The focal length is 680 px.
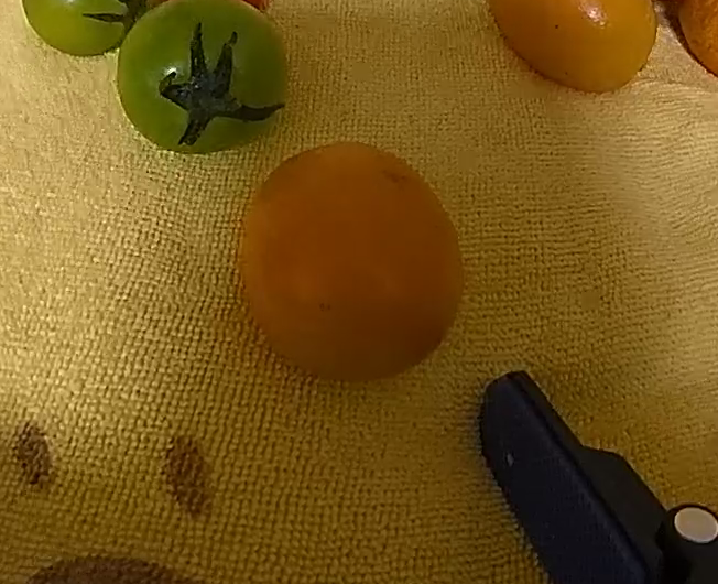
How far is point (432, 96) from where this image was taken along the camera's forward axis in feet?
0.48

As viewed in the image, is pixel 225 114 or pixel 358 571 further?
pixel 225 114

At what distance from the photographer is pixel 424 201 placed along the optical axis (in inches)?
4.28

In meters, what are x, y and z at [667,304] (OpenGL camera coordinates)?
(0.064, -0.004, -0.129)

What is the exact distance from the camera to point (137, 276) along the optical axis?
4.60 inches

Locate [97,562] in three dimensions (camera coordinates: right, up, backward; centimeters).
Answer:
(-3.6, -4.1, -9.0)

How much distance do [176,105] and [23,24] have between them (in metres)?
0.06

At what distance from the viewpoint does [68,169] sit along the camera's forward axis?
0.13m

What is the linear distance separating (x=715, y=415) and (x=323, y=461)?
7.7 cm

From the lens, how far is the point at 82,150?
12.9cm

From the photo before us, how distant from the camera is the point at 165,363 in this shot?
11.0cm

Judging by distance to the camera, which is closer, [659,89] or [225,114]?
[225,114]

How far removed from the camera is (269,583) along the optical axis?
9.4 centimetres

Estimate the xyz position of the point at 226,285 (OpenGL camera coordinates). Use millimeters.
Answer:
(-23, 1, -119)

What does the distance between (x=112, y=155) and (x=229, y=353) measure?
0.05 metres

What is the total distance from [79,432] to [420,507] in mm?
55

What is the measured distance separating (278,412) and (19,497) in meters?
0.04

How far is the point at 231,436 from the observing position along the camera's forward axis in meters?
0.10

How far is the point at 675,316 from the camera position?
128mm

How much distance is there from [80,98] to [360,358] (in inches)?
3.37

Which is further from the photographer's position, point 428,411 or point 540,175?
point 540,175

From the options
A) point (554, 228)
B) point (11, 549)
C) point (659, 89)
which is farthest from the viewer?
point (659, 89)

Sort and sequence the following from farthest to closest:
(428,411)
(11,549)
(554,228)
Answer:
(554,228), (428,411), (11,549)
